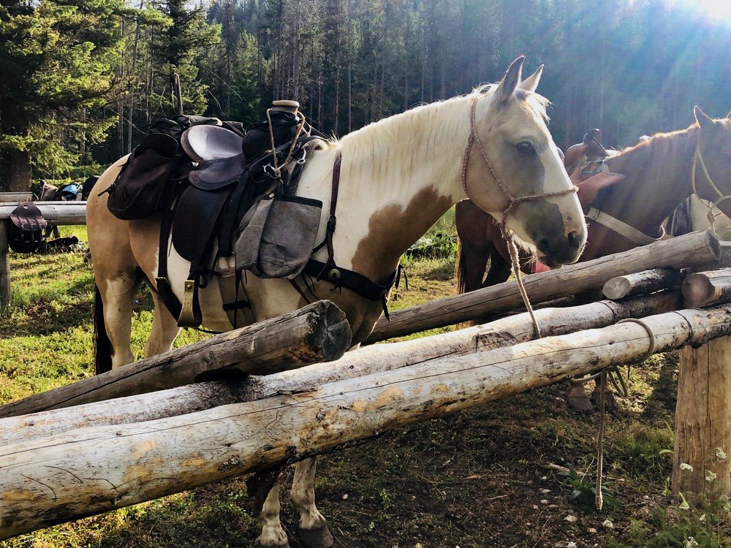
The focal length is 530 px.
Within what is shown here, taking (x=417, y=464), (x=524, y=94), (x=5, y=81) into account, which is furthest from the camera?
(x=5, y=81)

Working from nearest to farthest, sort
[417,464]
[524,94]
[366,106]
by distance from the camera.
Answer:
1. [524,94]
2. [417,464]
3. [366,106]

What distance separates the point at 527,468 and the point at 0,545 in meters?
3.02

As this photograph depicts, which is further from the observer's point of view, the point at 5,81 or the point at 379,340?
the point at 5,81

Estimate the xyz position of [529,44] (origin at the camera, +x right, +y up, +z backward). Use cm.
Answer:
(1374, 1919, -4473)

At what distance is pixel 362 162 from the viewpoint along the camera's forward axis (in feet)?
8.36

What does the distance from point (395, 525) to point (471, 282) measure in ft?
9.83

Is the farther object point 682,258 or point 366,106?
point 366,106

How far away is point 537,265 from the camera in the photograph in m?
4.88

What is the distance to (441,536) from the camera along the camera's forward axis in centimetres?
284

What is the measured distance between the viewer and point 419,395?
160cm

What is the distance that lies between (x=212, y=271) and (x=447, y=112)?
1.40 metres

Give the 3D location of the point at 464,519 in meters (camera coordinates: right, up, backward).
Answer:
(0.55, -1.37, -2.98)

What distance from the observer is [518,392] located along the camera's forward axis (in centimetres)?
188

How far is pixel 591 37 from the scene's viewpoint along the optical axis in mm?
41675

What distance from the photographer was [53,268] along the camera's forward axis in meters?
8.86

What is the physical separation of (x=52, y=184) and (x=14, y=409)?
20802 mm

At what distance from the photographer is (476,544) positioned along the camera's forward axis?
278 centimetres

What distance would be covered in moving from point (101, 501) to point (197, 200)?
1949mm

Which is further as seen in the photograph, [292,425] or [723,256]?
[723,256]

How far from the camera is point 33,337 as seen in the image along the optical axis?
18.7 ft

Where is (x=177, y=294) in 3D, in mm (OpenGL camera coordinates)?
(-1065, -114, -3028)

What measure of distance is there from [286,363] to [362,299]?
3.61 feet
